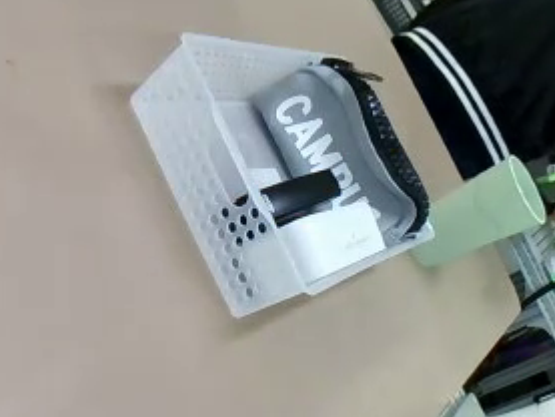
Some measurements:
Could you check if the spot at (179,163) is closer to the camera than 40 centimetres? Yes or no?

no

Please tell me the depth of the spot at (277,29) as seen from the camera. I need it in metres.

The depth is 0.855 metres.

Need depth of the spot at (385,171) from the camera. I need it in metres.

0.677 metres from the camera.

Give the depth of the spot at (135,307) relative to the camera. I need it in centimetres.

Maybe 47.1 centimetres.

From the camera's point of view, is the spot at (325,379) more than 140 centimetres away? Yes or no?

no

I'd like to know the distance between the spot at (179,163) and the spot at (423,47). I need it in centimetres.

My estimate is 84.7 centimetres.

